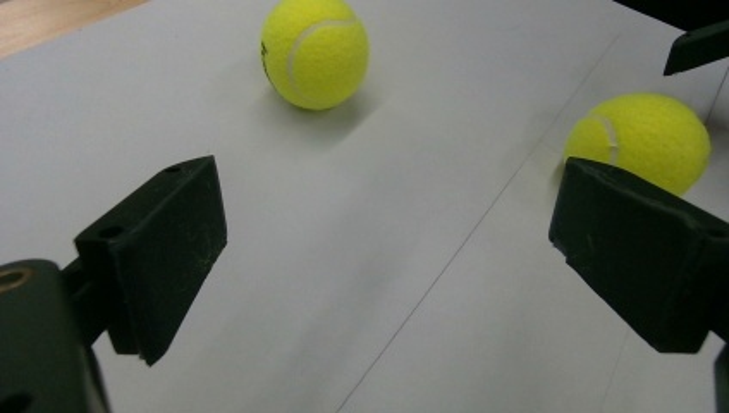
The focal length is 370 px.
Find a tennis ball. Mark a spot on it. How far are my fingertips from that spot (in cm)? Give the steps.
Where the fingertips would meet: pixel (380, 190), depth ≈ 10.8 cm
Tennis ball: pixel (315, 45), depth ≈ 19.9 cm
Ahead = object depth − fingertip depth = 19.9 − 10.8 = 9.1 cm
Right of the fingertips ≈ -3.1 cm
Down from the fingertips ≈ -8.1 cm
Total distance = √(ahead² + right² + down²) = √(9.1² + (-3.1)² + (-8.1)²) = 12.6 cm
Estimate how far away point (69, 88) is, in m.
0.23
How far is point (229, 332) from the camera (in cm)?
16.5
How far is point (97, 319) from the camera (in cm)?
6.5
